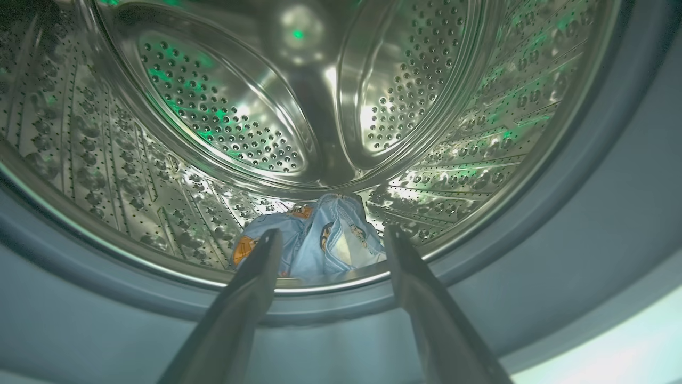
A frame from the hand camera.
(1) From the camera, how far is the spot at (x=52, y=329) (m)? Return JSON.
Solution: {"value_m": 0.11}
(2) What's the depth of the spot at (x=67, y=342) in this frame (m)? Return JSON.
Solution: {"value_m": 0.11}
(3) how far away is the spot at (x=71, y=361) from the spot at (x=54, y=346)
(Unit: m) Return JSON.
Solution: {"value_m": 0.01}
